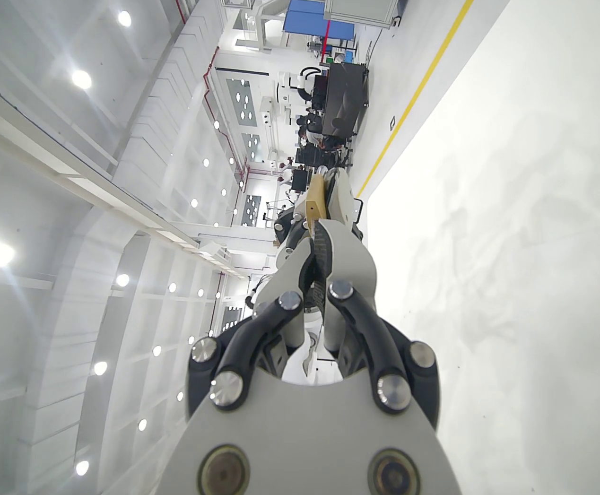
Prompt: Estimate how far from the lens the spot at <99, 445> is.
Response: 3.14 metres

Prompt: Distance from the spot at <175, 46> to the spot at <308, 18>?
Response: 3.20 metres

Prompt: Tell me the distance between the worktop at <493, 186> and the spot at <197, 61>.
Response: 5.95 metres

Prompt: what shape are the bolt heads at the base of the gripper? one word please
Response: round

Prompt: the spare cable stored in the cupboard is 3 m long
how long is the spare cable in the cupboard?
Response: 3 m

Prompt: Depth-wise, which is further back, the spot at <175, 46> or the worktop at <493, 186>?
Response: The spot at <175, 46>

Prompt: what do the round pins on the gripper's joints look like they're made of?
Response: shiny metal, maybe steel

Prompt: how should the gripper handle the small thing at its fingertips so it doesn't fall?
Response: keep a firm, steady grip

